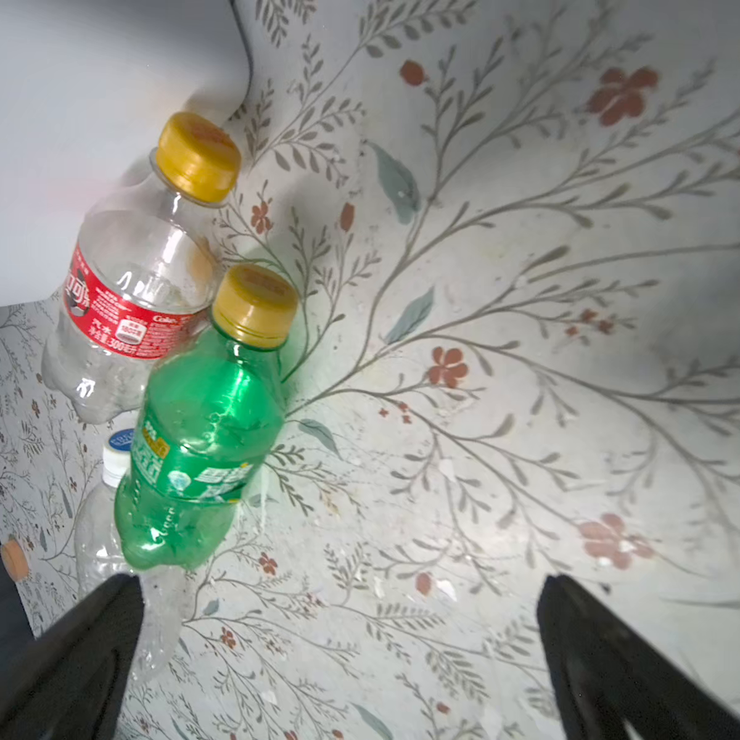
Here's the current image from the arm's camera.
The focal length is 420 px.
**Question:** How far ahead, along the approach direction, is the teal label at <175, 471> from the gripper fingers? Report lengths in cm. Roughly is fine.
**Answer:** About 7 centimetres.

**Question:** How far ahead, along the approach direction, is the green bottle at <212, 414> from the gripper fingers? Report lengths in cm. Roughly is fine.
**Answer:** About 8 centimetres.

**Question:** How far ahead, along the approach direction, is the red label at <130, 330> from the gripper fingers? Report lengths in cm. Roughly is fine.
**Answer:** About 11 centimetres.

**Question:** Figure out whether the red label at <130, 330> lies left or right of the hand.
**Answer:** Left, judging by the image.

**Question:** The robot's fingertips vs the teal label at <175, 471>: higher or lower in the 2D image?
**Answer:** The robot's fingertips are lower in the 2D image.

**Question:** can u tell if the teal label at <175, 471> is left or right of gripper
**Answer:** I'd say left.

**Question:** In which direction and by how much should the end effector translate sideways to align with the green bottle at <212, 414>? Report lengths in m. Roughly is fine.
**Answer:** It comes to 0.05 metres to the left.

